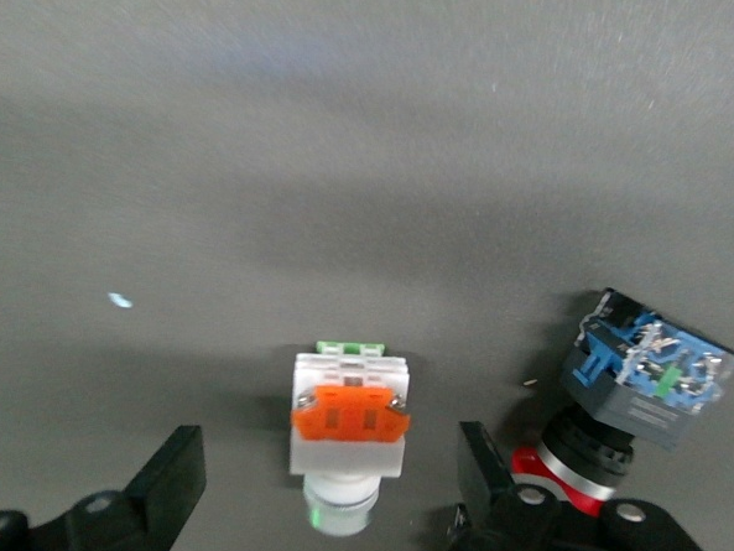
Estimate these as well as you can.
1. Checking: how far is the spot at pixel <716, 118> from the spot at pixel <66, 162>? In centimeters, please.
20.0
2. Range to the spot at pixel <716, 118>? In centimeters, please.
14.9
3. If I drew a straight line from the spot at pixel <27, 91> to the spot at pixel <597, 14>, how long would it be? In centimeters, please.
16.5
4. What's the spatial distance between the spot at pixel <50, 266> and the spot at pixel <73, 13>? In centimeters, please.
7.7
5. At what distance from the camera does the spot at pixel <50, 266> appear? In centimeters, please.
15.4
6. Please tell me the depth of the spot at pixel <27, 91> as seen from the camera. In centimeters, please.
13.6
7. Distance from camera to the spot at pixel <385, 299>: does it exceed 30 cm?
No.
